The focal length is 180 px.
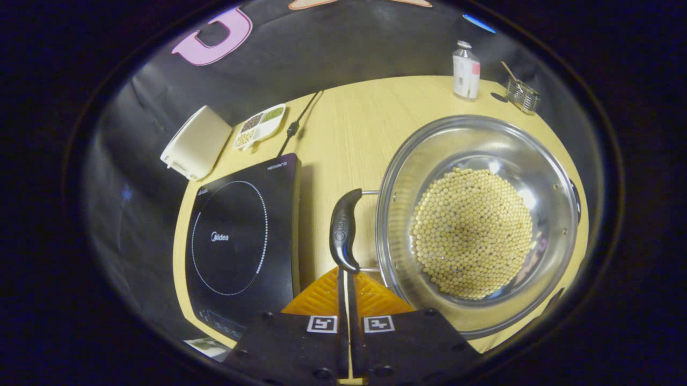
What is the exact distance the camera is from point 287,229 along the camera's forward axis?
18.2 cm

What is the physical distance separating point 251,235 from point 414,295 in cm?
20.1

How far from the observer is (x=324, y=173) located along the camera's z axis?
0.27 m

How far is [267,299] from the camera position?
150mm

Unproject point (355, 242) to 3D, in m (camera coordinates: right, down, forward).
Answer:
(0.014, 0.062, 0.203)

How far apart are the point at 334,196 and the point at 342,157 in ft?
0.25

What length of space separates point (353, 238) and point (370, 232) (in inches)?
2.78

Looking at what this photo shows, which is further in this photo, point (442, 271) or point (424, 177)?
point (424, 177)

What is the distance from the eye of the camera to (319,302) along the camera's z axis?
3.46 inches

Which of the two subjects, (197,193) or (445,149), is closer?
(445,149)

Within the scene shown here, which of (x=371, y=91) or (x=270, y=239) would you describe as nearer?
(x=270, y=239)

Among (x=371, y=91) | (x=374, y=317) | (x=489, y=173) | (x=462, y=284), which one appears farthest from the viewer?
(x=371, y=91)

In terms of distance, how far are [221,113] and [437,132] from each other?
0.61m

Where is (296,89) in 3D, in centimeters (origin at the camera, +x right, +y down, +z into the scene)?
(-13.7, -35.1, 38.6)

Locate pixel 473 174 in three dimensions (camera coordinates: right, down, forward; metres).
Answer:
(0.178, -0.036, 0.185)

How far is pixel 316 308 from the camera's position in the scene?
0.08 m

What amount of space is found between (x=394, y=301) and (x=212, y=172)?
520 mm

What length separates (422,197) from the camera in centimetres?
19.6

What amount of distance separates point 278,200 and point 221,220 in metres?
0.11

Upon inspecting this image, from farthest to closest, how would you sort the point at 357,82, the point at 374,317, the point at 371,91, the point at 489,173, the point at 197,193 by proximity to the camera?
the point at 357,82 → the point at 371,91 → the point at 197,193 → the point at 489,173 → the point at 374,317

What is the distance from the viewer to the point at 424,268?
0.16m

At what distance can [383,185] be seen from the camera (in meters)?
0.15

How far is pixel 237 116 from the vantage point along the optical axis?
0.43 m
